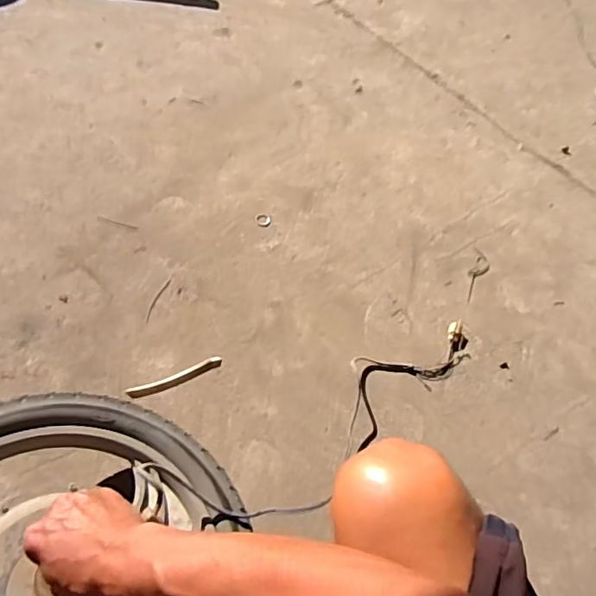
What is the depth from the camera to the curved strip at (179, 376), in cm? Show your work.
Edge pixels: (127, 396), (222, 360)
Real size parallel to the image plane ≈ 16.1 cm
Size in pixels = √((222 - 127)² + (396 - 360)²) = 102 px
Focal length ≈ 540 px
Distance = focal length · real size / size in pixels = 540 · 16.1 / 102 = 85.2 cm
